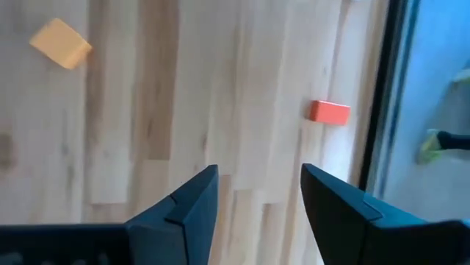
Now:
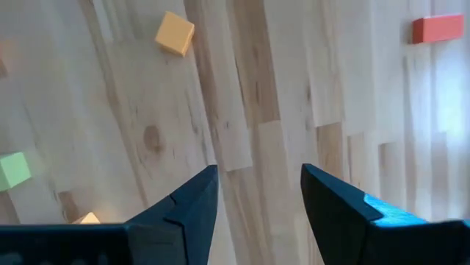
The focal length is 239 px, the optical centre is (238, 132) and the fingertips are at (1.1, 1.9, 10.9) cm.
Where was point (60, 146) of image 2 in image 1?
out of view
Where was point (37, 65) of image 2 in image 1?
out of view
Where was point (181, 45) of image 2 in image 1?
[64, 58]
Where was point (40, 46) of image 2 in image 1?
out of view
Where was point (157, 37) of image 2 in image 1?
[33, 40]
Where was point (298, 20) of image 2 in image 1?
[209, 72]
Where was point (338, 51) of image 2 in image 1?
[243, 109]
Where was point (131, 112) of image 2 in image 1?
out of view
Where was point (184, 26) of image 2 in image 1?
[75, 39]
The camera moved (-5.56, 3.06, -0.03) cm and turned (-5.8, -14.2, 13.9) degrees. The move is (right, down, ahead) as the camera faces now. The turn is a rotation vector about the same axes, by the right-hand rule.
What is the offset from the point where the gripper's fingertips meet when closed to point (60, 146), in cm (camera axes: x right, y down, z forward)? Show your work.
Same point in image 1: out of view, so can't triangulate
Estimated depth ≈ 25.3 cm
Right of the camera ≈ -19.1 cm
Down from the camera ≈ 1.5 cm
From the fingertips = (right, down, depth) - fingertips = (-19.1, 1.5, 25.3) - (1.1, 1.9, 10.9) = (-20.2, -0.4, 14.4) cm
Between the fingers? no
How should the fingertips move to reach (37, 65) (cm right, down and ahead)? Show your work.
Same point in image 1: out of view, so can't triangulate
Estimated depth ≈ 23.6 cm
Right of the camera ≈ -20.2 cm
Down from the camera ≈ -6.7 cm
From the fingertips = (right, down, depth) - fingertips = (-20.2, -6.7, 23.6) - (1.1, 1.9, 10.9) = (-21.3, -8.6, 12.7) cm
Between the fingers? no
